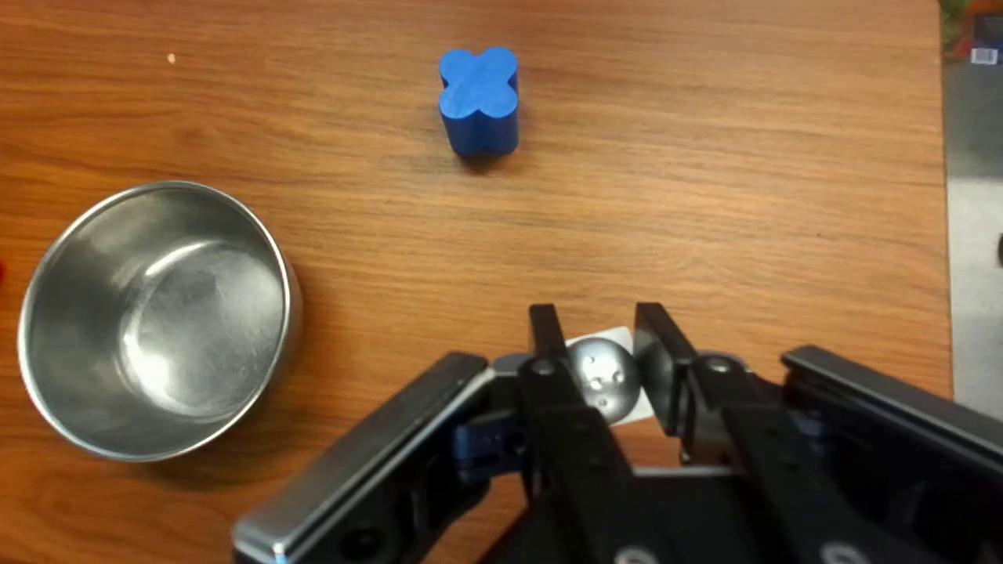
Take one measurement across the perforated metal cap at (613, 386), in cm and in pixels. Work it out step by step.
Physical size ≈ 2.4 cm
Opposite edges: (586, 337), (628, 413)
Apparent size = √((628 - 586)² + (413 - 337)²) = 87 px
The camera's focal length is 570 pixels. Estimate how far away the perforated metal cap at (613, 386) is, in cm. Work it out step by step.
Distance = focal length · physical size / apparent size = 570 · 2.4 / 87 = 15.7 cm
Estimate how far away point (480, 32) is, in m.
0.319
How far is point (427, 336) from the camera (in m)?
0.290
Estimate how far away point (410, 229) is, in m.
0.301
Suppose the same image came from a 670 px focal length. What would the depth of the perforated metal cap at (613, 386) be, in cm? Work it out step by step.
Distance = focal length · physical size / apparent size = 670 · 2.4 / 87 = 18.5 cm
